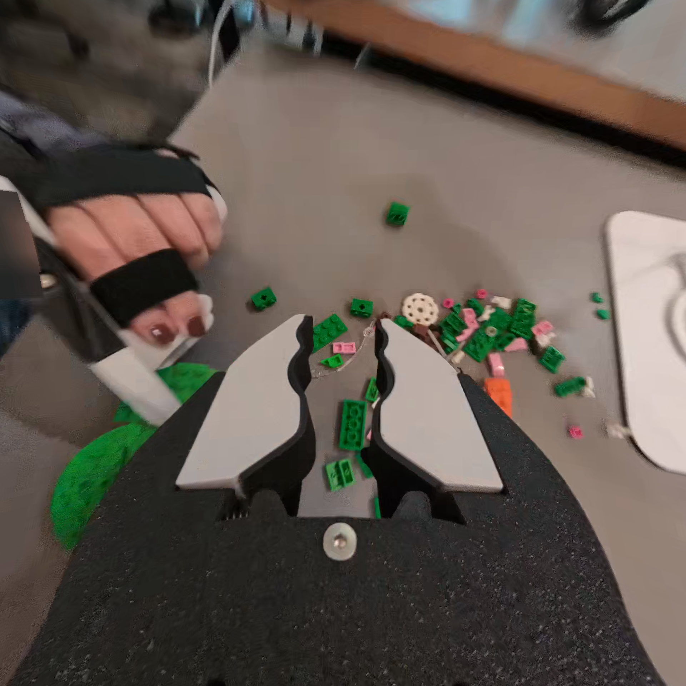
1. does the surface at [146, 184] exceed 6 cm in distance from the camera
Yes
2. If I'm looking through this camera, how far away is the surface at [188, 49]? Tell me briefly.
I'd estimate 132.2 cm.
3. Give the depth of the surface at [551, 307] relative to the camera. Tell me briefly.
Around 23.9 cm.
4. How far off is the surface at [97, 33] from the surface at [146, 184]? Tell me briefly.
I'd say 202.8 cm.
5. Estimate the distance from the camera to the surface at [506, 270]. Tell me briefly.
The depth is 24.7 cm.
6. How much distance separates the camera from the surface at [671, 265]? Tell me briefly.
About 25.5 cm from the camera.
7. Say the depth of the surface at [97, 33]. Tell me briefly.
Depth: 130.2 cm.
